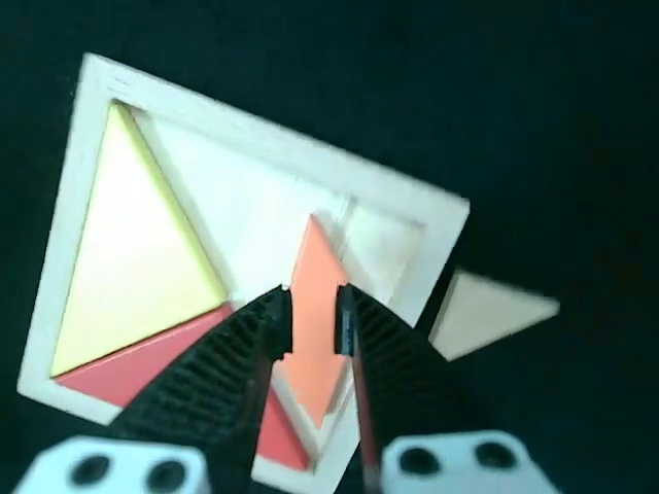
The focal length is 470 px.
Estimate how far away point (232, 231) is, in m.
0.15
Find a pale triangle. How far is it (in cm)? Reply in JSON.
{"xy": [493, 310], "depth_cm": 14.8}
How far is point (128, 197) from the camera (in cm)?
14.6
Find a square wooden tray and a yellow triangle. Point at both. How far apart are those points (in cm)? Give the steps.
Square wooden tray: at (88, 83), depth ≈ 13.6 cm
Yellow triangle: at (135, 248), depth ≈ 15.1 cm
Gap in the image plane ≈ 4.9 cm
Depth gap = 15.1 - 13.6 = 1.5 cm
Total distance = sqrt(gap in the image plane^2 + depth gap^2) = sqrt(4.9^2 + 1.5^2) = 5.1 cm
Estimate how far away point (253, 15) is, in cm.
13.5
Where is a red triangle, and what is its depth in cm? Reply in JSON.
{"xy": [135, 372], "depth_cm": 15.9}
